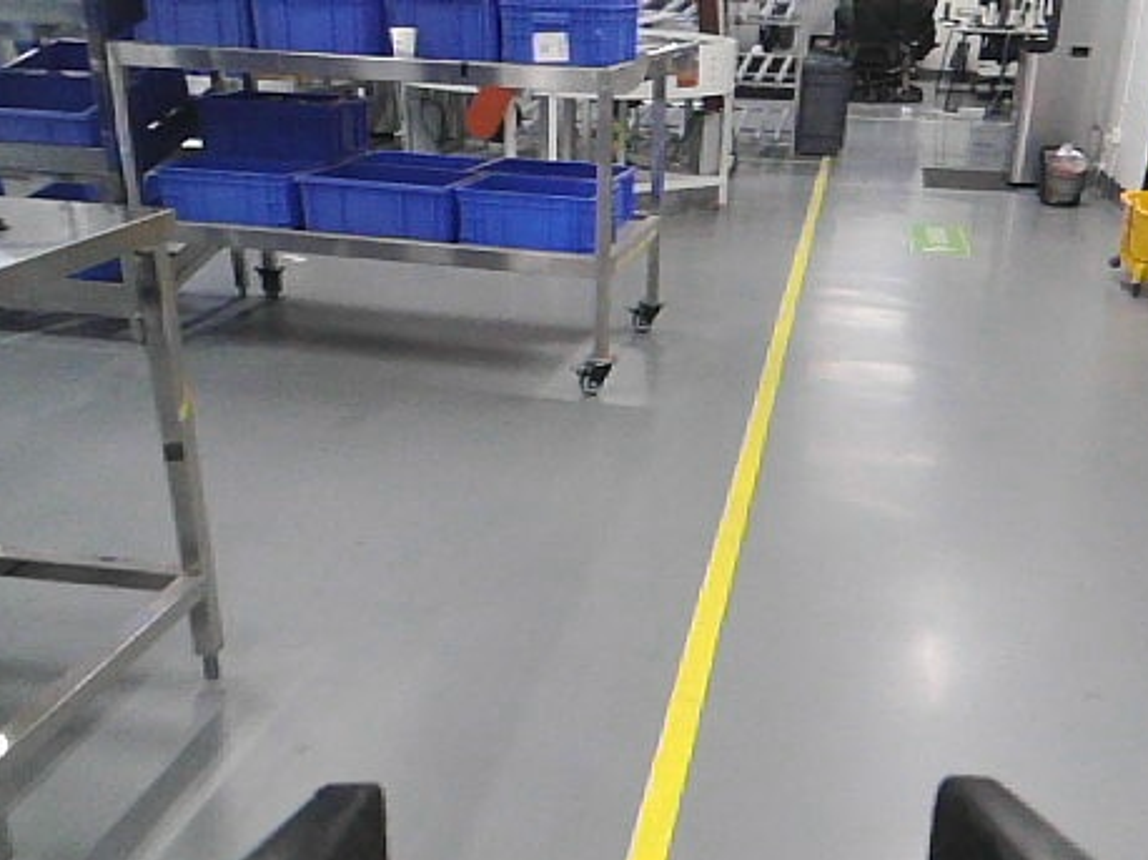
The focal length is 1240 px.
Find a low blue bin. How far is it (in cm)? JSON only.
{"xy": [384, 199], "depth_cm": 362.5}
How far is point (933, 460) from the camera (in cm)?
327.2
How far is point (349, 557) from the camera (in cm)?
260.3
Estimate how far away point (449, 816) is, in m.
1.83
